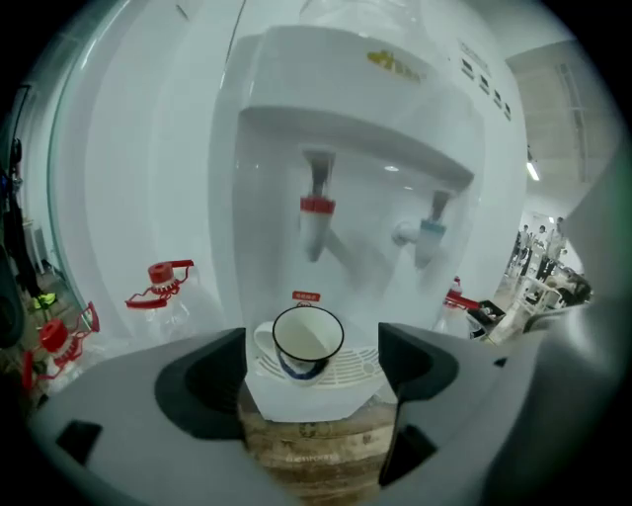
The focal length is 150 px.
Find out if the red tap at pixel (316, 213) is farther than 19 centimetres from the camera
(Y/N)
N

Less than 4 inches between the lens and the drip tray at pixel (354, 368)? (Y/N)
N

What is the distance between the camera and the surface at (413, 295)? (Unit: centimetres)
18.4 centimetres

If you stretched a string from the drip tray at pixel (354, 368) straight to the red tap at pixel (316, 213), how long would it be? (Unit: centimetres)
25.3 centimetres

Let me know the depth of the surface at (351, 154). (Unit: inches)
4.3 inches

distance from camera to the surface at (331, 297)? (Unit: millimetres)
174 millimetres

